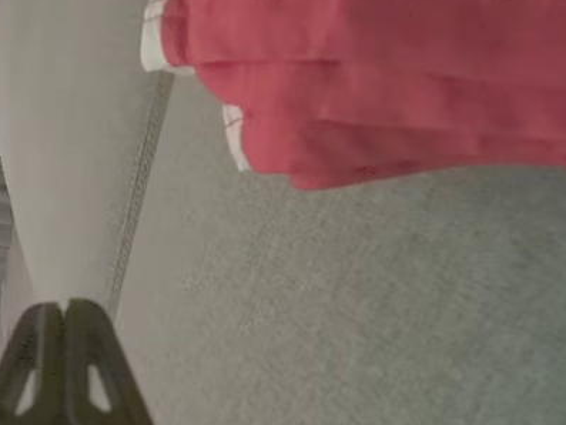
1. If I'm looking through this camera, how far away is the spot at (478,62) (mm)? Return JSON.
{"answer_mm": 123}
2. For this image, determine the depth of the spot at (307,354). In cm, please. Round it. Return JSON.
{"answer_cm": 22}
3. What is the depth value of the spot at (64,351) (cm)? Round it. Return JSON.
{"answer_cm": 9}
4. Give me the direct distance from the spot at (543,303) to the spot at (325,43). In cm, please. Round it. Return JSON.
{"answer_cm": 7}
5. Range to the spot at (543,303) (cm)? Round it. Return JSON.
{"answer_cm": 16}
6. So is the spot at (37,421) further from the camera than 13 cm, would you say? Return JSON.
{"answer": false}
